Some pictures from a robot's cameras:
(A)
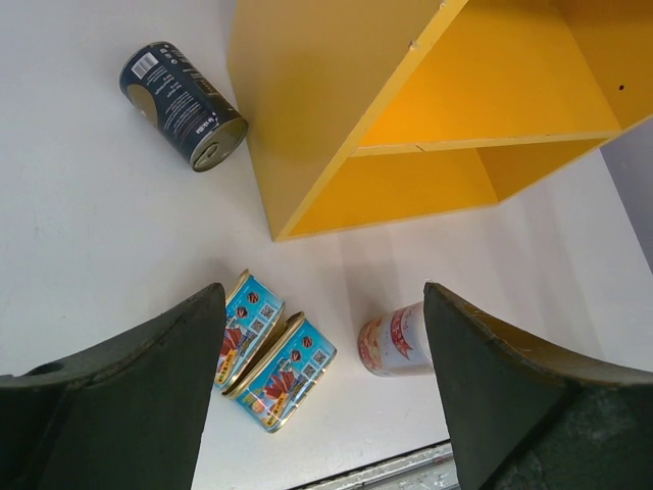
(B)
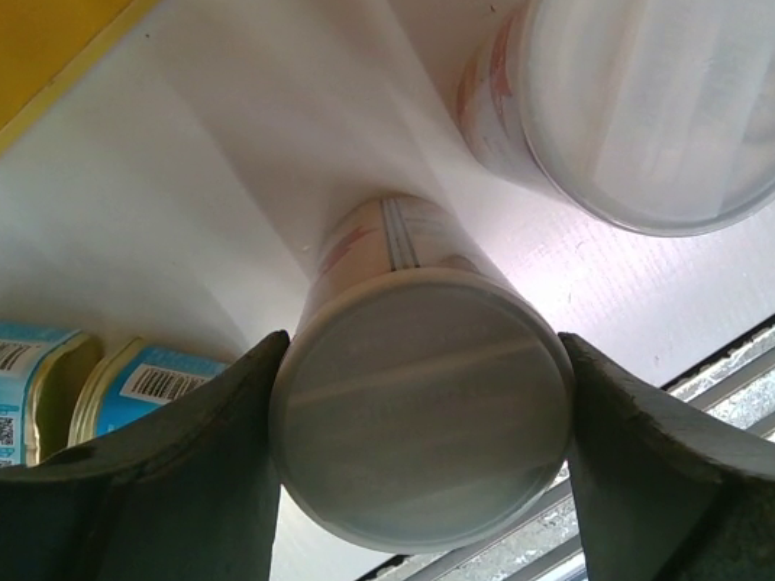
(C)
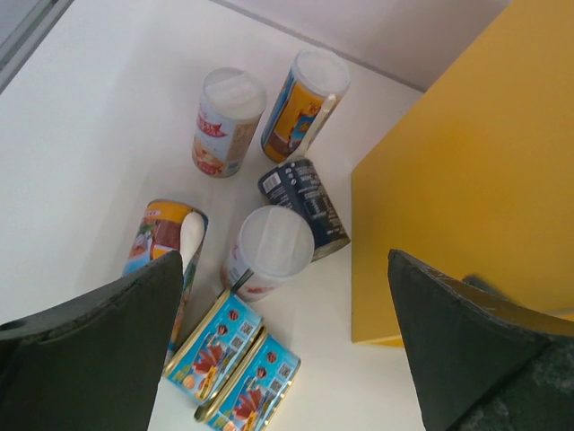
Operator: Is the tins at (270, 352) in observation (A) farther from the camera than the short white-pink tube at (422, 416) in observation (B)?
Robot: Yep.
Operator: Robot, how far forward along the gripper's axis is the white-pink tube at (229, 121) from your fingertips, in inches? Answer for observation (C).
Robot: 8.2 inches.
